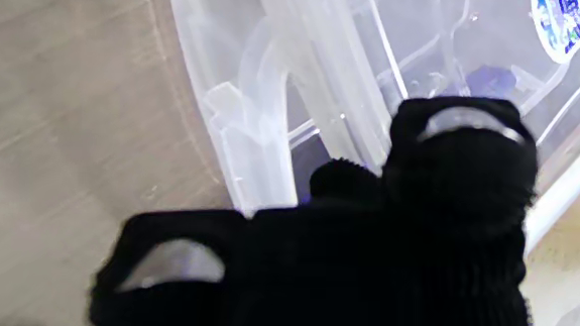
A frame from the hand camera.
Operator: In three-dimensional space, how far apart are the spot at (58,48) and the spot at (333,49)?
Robot: 10.7 cm
Operator: Guess how far the spot at (203,71) is from the lens.
Robot: 21.9 cm
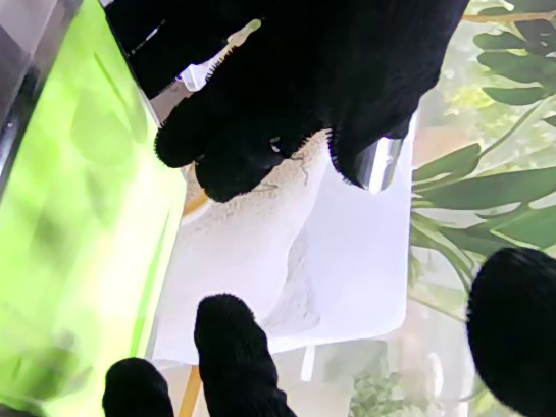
Operator: In three-dimensional space, how far apart are the spot at (162,154) and the spot at (404,63)?
Robot: 8.9 cm
Operator: Guess how far the spot at (404,63) is from the lens.
Robot: 14.8 cm
